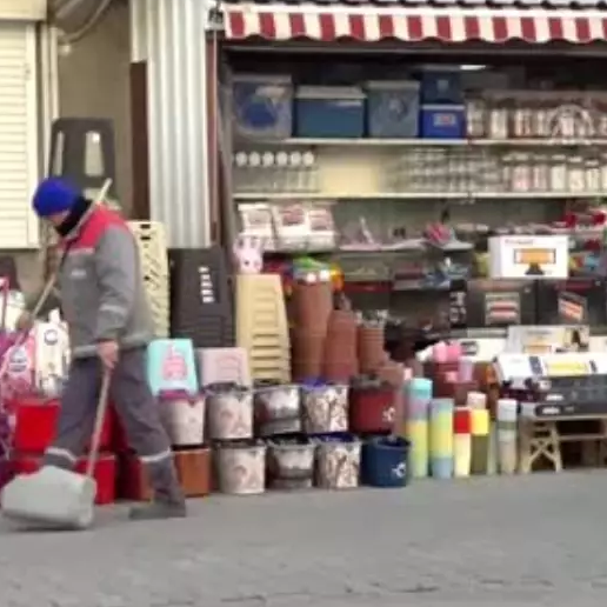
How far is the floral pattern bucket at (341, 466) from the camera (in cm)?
1253.9
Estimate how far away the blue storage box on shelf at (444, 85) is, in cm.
1468.0
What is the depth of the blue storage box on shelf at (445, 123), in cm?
1464.1
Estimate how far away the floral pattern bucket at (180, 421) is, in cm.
1197.7
